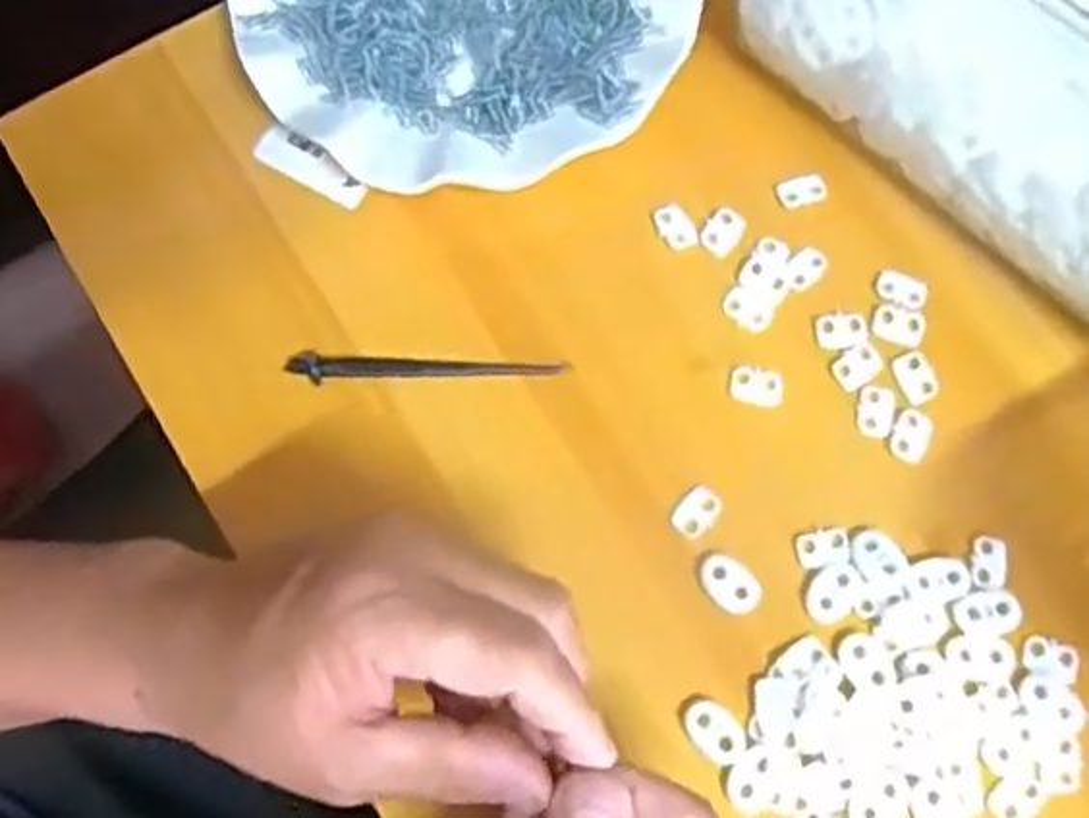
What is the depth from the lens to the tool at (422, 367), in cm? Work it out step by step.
Opposite edges: (285, 360), (562, 373)
True span across the line of sight ~ 10.4 cm
Span in pixels = sqrt((562 - 285)**2 + (373 - 360)**2) = 277 px
Focal length ~ 1090 px
Distance from the camera = focal length * true span / span in pixels = 1090 * 10.4 / 277 = 40.9 cm
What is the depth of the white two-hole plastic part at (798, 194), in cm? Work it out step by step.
Opposite edges: (776, 198), (826, 184)
True span across the line of sight ~ 2.0 cm
Span in pixels = sqrt((826 - 776)**2 + (198 - 184)**2) = 52 px
Distance from the camera = focal length * true span / span in pixels = 1090 * 2.0 / 52 = 41.9 cm
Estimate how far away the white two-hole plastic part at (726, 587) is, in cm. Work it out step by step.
Opposite edges: (705, 555), (752, 611)
True span across the line of sight ~ 2.6 cm
Span in pixels = sqrt((752 - 705)**2 + (611 - 555)**2) = 73 px
Distance from the camera = focal length * true span / span in pixels = 1090 * 2.6 / 73 = 38.8 cm
